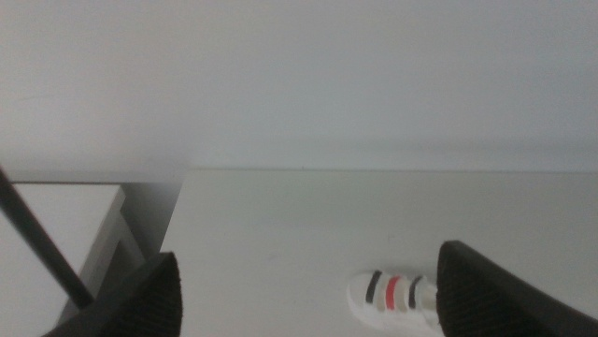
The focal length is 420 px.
1. What's the z-distance of the shoe at column 392, row 295 from the camera?
Approximately 18.0 in.
2. How much further from the lens than pixel column 487, row 32 is pixel column 31, row 145?
Approximately 5.4 in.
3. For pixel column 465, row 267 and pixel column 251, row 223, whose distance to the camera is larger?
Pixel column 251, row 223.
4. What distance is pixel column 491, row 108 from the camera at?
Approximately 22.5 in.
5. Is pixel column 179, row 55 out past 40 in from the camera? Yes or no?
No.
6. I'd like to know the distance between pixel column 251, row 223 and the shoe at column 392, row 295.
Approximately 8.4 in.
7. Depth reading at pixel column 445, row 247?
Approximately 4.5 in.
